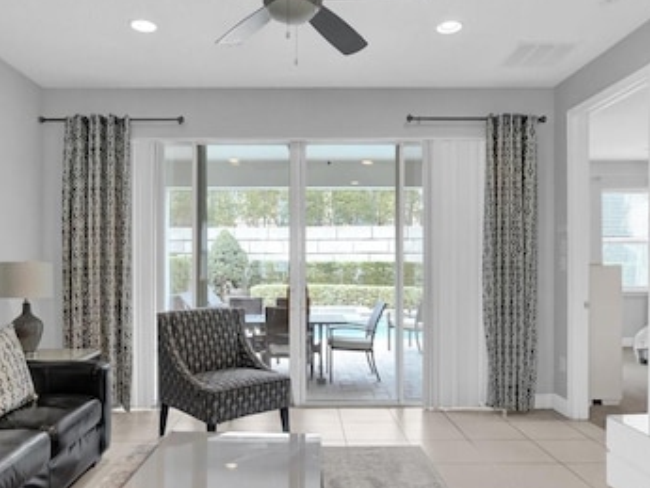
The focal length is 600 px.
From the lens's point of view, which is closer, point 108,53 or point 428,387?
point 108,53

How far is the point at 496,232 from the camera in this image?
5.10 metres

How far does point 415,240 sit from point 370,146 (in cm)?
92

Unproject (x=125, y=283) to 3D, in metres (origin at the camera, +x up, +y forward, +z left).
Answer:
(-0.34, 4.93, 1.69)

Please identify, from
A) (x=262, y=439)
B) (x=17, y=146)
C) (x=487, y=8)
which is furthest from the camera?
(x=17, y=146)

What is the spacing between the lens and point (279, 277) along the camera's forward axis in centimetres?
524

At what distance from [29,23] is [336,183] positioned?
266 centimetres

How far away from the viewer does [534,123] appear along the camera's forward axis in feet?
17.0

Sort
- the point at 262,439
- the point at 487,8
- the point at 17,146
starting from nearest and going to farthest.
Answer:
the point at 262,439 → the point at 487,8 → the point at 17,146

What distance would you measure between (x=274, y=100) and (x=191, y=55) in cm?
101

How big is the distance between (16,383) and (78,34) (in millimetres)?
2254

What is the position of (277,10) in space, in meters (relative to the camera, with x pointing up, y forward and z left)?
(0.99, 2.58, 0.21)

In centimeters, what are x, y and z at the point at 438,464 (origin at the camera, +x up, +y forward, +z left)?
(-139, 373, -70)

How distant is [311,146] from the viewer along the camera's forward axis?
17.3 ft

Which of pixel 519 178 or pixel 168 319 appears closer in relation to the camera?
pixel 168 319

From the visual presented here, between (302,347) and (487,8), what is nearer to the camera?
(487,8)

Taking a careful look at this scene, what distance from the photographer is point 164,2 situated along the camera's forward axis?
3.43m

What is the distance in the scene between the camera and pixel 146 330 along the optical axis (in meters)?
5.06

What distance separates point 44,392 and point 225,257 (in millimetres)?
2096

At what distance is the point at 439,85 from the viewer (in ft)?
16.9

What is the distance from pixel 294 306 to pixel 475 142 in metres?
2.11

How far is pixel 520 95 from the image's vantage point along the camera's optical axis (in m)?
5.26

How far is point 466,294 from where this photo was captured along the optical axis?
521 cm
